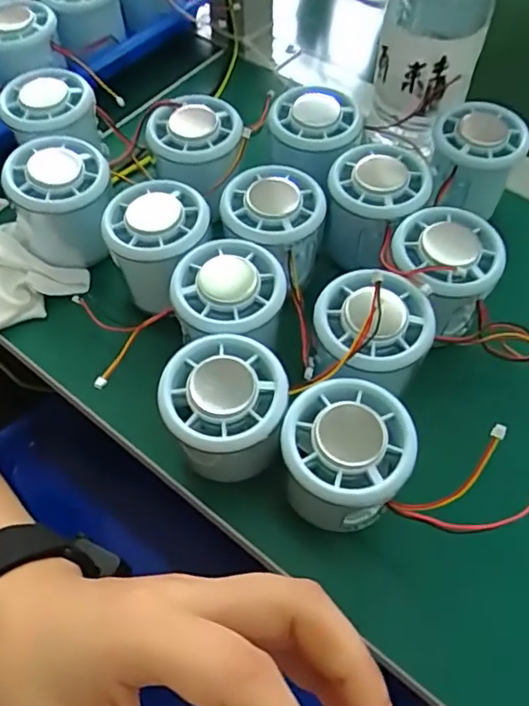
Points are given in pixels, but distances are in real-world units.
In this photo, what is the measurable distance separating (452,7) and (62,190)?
0.36 meters

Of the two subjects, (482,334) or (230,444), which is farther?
(482,334)

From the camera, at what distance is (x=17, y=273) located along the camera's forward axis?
0.35 m

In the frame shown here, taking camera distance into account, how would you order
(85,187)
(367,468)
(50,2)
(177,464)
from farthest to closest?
(50,2), (85,187), (177,464), (367,468)

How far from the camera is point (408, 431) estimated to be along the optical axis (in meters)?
0.25

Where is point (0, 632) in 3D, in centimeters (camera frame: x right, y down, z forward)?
(-9.6, 10.2, 20.9)

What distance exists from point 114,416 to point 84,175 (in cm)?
13.8

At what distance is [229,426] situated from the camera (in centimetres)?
25.3

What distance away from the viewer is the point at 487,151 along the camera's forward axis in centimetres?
32.9

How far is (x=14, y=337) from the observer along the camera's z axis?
341 millimetres

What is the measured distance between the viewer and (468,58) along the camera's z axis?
1.061 feet

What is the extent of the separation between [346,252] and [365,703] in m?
0.25

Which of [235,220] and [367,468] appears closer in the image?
[367,468]

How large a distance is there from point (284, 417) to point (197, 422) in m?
0.04

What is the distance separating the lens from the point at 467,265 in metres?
0.28

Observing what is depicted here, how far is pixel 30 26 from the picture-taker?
15.88 inches

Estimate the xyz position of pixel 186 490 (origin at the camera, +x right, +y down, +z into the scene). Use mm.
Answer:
(-40, 70, 295)

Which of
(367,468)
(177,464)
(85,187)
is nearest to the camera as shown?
(367,468)

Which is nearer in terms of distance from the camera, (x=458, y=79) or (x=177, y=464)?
(x=177, y=464)

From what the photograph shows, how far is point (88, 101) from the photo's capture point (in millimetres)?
371

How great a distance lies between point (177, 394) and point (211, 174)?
0.15 metres

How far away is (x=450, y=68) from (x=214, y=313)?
19.5 cm

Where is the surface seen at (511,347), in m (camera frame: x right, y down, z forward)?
(0.133, -0.003, 0.309)
